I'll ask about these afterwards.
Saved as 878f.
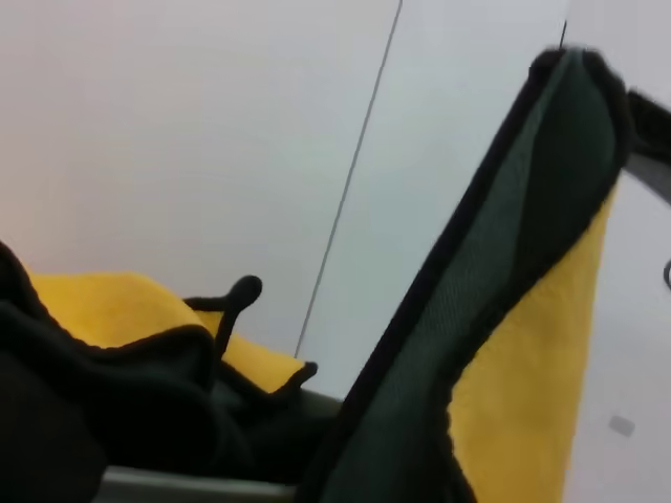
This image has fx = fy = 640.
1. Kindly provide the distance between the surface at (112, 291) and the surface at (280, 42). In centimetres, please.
32.3 cm
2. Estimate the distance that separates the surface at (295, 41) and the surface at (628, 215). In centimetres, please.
56.5 cm
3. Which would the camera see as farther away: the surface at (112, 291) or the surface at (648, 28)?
the surface at (648, 28)
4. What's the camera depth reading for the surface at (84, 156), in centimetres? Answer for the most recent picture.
46.5 cm
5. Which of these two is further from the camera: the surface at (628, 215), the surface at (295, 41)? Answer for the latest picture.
the surface at (628, 215)
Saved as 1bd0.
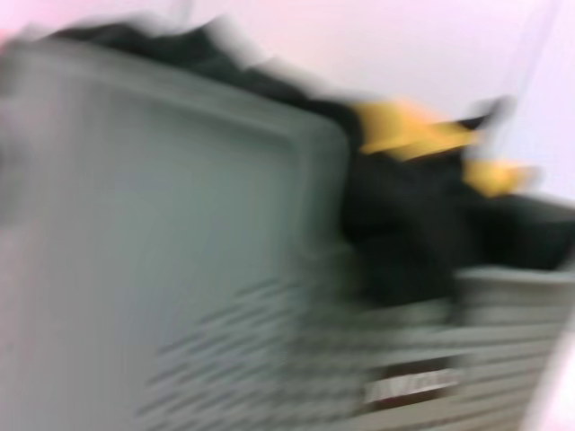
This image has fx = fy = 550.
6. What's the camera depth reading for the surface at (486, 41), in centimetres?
56.0 cm
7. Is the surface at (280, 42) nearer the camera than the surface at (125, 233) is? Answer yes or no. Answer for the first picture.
no
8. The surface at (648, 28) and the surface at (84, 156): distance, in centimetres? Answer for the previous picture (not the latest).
93.6 cm
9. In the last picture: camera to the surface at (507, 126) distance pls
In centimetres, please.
60.4 cm
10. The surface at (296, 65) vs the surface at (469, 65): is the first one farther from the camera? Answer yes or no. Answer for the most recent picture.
no
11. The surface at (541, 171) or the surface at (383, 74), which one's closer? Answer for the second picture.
the surface at (383, 74)
